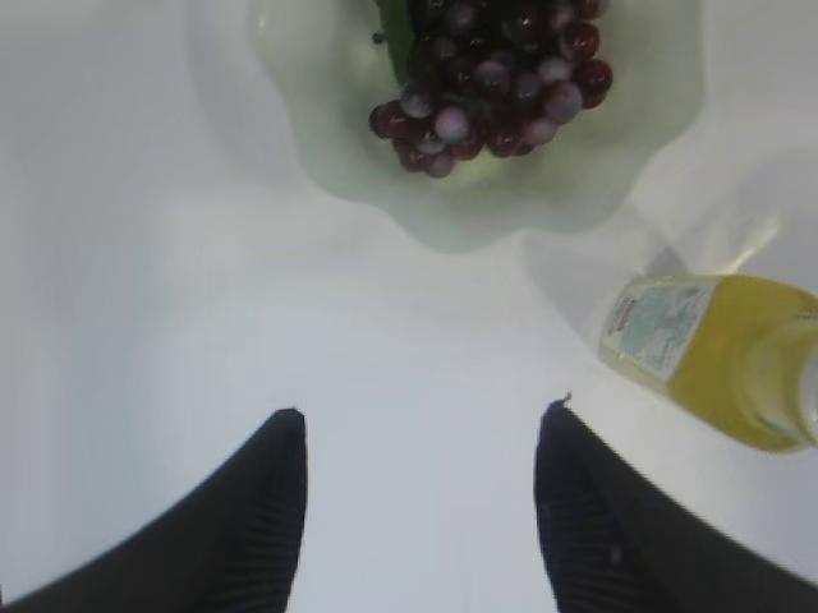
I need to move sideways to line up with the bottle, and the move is 11 cm to the right.
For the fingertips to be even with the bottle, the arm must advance 10 cm.
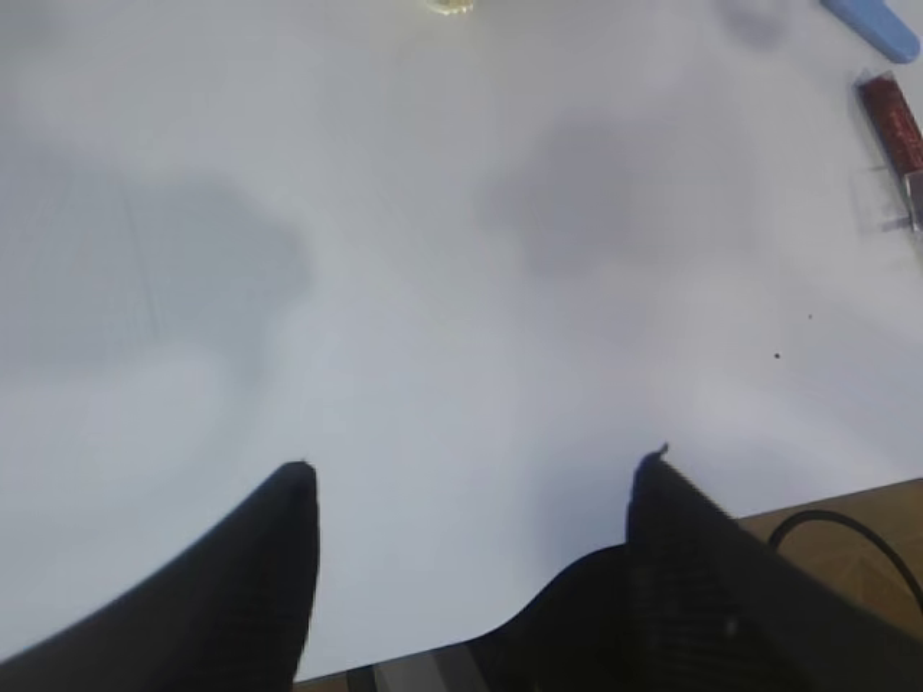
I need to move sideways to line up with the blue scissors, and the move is 19 cm to the right.
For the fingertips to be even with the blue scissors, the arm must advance 25 cm.
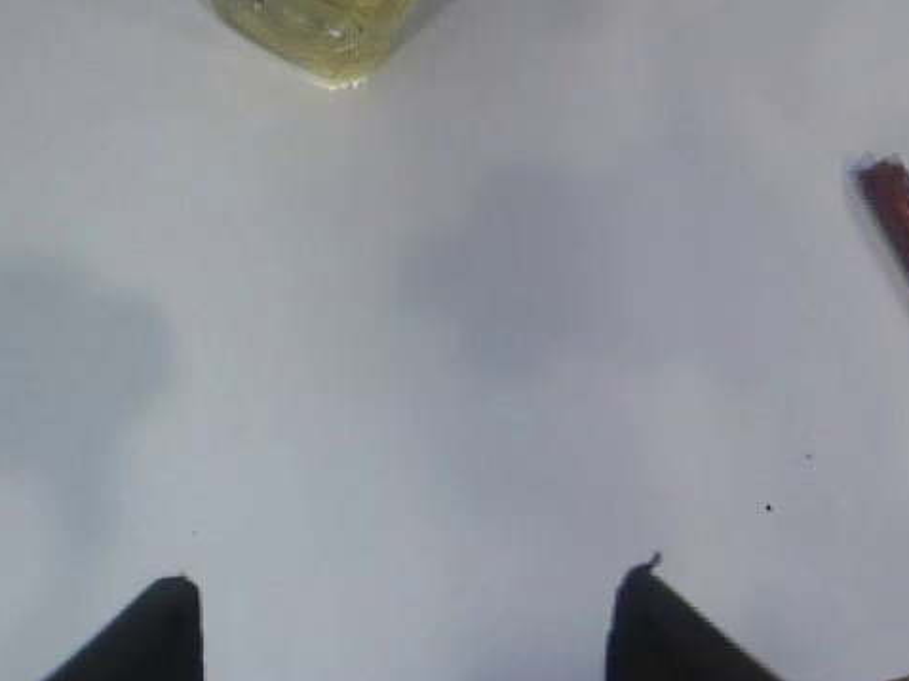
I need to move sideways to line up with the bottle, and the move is 2 cm to the left.
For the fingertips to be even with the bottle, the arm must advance 18 cm.
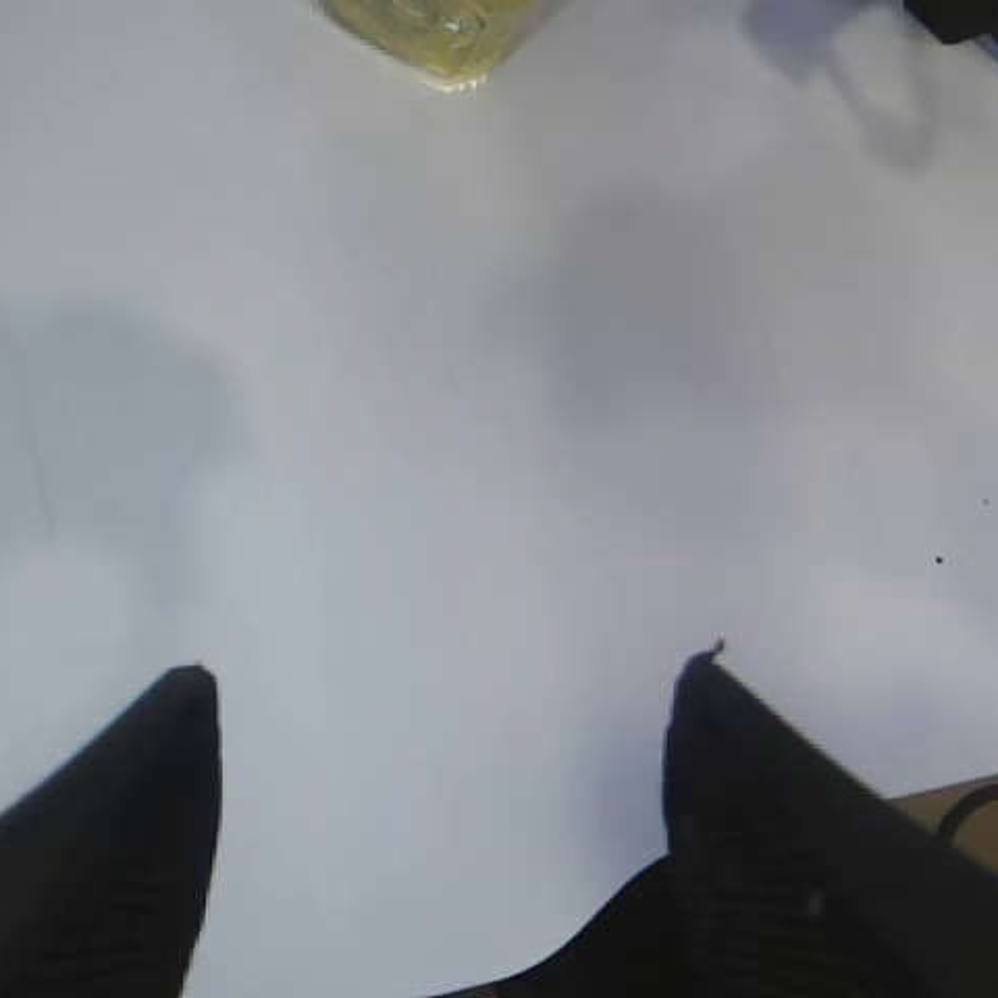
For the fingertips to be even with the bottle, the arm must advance 21 cm.
